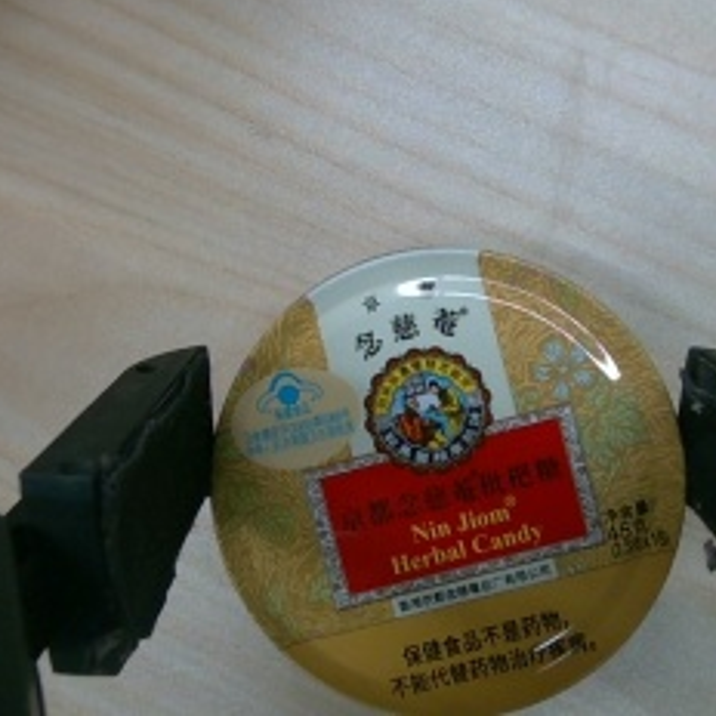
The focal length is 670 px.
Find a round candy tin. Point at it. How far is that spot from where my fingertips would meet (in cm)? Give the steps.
Where the fingertips would meet: pixel (437, 383), depth ≈ 11.2 cm
Round candy tin: pixel (452, 473), depth ≈ 9.8 cm
Ahead = object depth − fingertip depth = 9.8 − 11.2 = -1.4 cm
Right of the fingertips ≈ 0.1 cm
Down from the fingertips ≈ 1.2 cm
Straight-line distance = √(ahead² + right² + down²) = √((-1.4)² + 0.1² + 1.2²) = 1.8 cm
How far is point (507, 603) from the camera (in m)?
0.098
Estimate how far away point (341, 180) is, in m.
0.121
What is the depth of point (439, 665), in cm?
9.9
